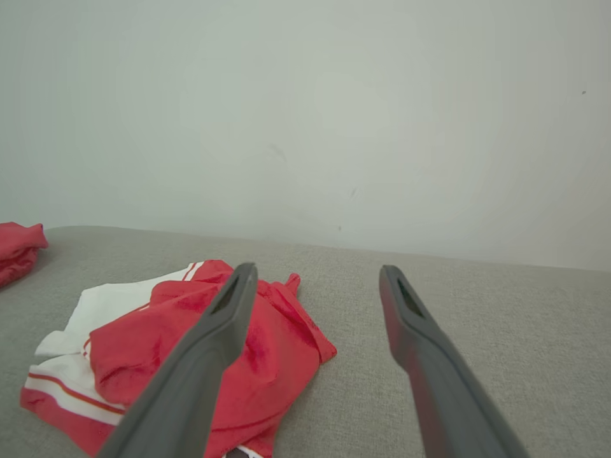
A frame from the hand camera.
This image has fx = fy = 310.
* **point (435, 107) distance from lens (mm):** 529
* **point (244, 115) z distance from camera (mm):** 628
* **which farther point (153, 118) vs point (255, 63):** point (153, 118)
* **point (337, 24) depth from viewpoint (mm):** 504
* **point (478, 313) distance to camera (mm):** 305
